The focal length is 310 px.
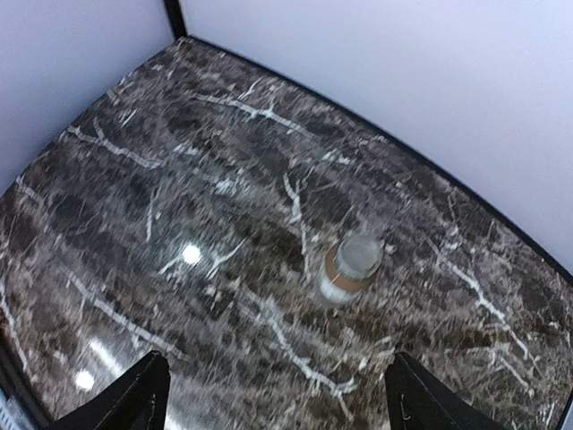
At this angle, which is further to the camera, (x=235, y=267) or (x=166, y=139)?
(x=166, y=139)

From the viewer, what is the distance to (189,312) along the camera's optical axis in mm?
386

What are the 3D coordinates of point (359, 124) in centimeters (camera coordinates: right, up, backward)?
(14.3, 15.9, -51.1)

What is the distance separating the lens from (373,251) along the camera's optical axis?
0.25 m

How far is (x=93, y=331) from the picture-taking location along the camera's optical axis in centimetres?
37.0

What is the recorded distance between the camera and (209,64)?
23.25 inches

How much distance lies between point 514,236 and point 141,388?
1.857 ft

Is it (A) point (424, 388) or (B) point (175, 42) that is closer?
(A) point (424, 388)

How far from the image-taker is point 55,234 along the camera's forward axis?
434 millimetres

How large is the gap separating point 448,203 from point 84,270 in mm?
589

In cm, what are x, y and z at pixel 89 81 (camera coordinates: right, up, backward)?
(-42.8, 30.6, -56.3)

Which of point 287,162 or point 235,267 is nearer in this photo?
point 235,267

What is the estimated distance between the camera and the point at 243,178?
1.537 ft

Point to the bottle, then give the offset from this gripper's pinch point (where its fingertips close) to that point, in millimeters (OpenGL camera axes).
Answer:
(351,267), offset (60, 9, -154)

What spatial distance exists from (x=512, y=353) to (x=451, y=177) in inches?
12.15

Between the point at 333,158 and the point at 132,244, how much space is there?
0.34 meters

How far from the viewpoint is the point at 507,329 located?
357mm

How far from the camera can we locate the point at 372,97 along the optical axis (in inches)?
19.11
